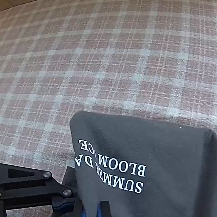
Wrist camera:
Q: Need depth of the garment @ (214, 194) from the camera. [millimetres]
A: about 153 mm
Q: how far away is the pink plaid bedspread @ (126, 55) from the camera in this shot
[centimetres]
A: about 28.4 cm
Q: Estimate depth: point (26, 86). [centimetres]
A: about 31.2 cm
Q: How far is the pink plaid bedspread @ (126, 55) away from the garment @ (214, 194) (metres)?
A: about 0.199 m
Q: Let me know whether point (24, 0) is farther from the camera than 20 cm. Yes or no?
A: yes
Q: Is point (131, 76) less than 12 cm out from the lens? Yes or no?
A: no
